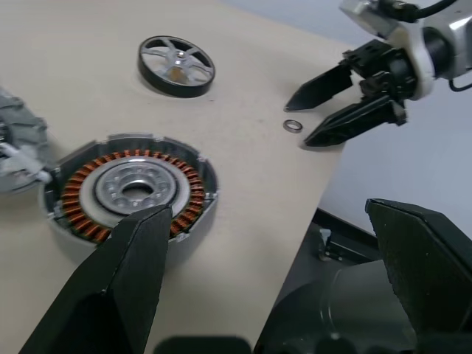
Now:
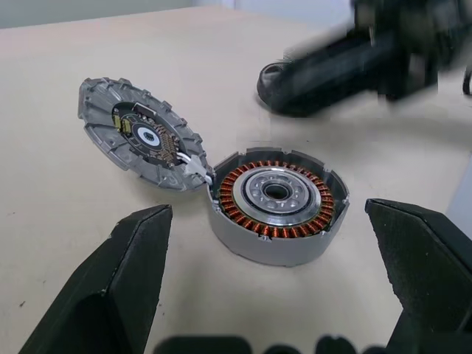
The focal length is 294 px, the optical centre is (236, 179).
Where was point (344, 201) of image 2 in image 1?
[213, 195]
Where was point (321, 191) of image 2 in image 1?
[192, 184]
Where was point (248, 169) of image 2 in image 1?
[107, 162]
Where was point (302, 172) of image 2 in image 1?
[174, 162]
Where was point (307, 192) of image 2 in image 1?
[174, 187]
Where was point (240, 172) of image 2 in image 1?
[97, 164]
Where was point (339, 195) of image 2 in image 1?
[210, 187]
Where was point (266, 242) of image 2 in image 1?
hidden
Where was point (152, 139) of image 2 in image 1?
out of view
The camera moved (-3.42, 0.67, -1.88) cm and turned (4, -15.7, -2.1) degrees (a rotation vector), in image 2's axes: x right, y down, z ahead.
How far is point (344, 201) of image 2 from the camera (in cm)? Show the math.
Match in image 1: (213, 195)
Lens distortion: small
Without the rotation = (213, 195) rotated by (-4, 15.7, 2.1) degrees = (294, 217)
Shift in x = 294 - 344 = -50 px
Pixels from centre = 294 - 236 = 58 px
Depth = (focal length * move right - pixels from centre * move ahead) / shift = (294 * (-3.42) - 58 * (-1.88)) / (-50) = (-1005.48 - (-109.04)) / (-50) = -896.44 / (-50) = 17.9 cm
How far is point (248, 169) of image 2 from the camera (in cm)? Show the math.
Match in image 1: (107, 162)
Lens distortion: small
Without the rotation = (107, 162) rotated by (-4, 15.7, 2.1) degrees = (195, 180)
Shift in x = 195 - 248 = -53 px
Pixels from centre = 195 - 236 = -41 px
Depth = (focal length * move right - pixels from centre * move ahead) / shift = (294 * (-3.42) - (-41) * (-1.88)) / (-53) = (-1005.48 - 77.08) / (-53) = -1082.56 / (-53) = 20.4 cm
